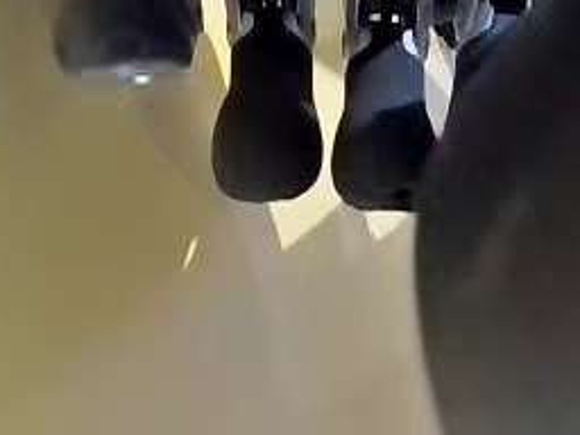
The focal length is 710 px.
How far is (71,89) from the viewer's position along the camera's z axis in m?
0.122

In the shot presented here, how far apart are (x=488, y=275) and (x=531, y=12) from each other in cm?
2.8

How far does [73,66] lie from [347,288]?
0.297ft

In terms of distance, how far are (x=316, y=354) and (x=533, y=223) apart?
105 mm

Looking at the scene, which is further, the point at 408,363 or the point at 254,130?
the point at 408,363

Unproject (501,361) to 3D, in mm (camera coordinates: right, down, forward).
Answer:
(22, 15, 75)

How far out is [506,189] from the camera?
71mm

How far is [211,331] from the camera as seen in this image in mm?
144

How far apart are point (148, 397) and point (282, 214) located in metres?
0.048

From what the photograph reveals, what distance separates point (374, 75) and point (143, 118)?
0.144ft

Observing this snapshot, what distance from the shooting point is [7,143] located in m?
0.115

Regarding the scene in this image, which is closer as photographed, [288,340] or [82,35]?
[82,35]

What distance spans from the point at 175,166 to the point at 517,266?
8.2 centimetres

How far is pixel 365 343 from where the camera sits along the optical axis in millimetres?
177

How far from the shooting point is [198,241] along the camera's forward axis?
0.465 ft

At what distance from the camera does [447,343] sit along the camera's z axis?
0.084 metres

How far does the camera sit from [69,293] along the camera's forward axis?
12.2cm

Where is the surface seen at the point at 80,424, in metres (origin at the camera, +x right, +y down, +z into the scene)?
(-0.035, 0.034, 0.123)

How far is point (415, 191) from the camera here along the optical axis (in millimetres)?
97

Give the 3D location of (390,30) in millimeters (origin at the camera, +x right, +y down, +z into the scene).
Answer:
(19, -34, 127)

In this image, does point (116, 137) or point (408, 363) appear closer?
point (116, 137)

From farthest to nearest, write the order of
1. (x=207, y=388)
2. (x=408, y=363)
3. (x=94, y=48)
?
(x=408, y=363) > (x=207, y=388) > (x=94, y=48)

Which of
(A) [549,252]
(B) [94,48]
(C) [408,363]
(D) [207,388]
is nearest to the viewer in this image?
(A) [549,252]
